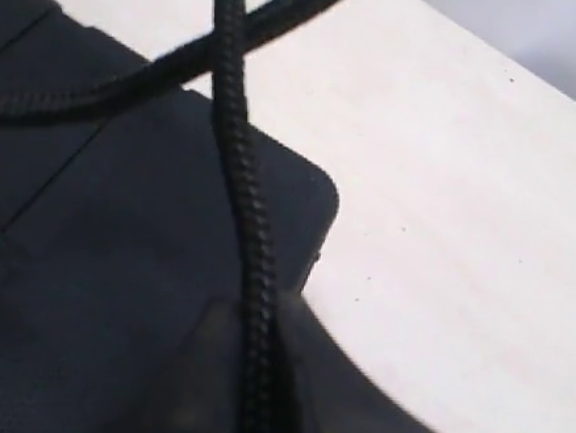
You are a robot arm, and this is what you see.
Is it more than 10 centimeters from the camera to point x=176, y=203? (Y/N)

Y

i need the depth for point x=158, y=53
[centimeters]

Somewhere near 29.8 centimeters.

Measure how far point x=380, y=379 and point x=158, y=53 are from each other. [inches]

Straight line: 6.9 inches.

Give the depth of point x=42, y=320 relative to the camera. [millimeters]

The camera is 155 millimeters from point x=42, y=320.

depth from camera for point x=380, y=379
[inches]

Depth: 10.0 inches.

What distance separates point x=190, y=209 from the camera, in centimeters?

I'd estimate 18.7 centimeters.

